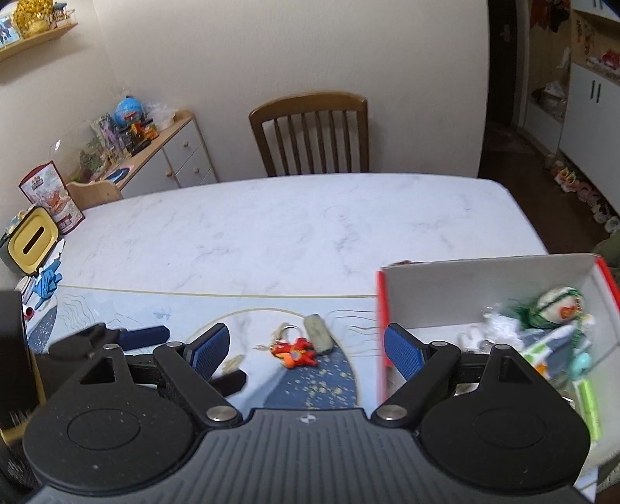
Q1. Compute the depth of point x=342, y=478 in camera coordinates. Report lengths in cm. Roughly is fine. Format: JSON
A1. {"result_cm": 4}

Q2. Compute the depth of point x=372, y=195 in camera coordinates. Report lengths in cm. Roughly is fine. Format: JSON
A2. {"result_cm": 49}

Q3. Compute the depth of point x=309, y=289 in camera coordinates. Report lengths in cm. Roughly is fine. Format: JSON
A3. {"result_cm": 37}

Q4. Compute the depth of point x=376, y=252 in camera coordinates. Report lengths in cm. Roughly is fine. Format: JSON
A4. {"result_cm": 40}

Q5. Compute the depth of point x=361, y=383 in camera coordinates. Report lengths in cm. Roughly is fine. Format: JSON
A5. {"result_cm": 28}

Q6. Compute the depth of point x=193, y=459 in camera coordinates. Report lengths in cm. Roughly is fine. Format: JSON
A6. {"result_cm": 4}

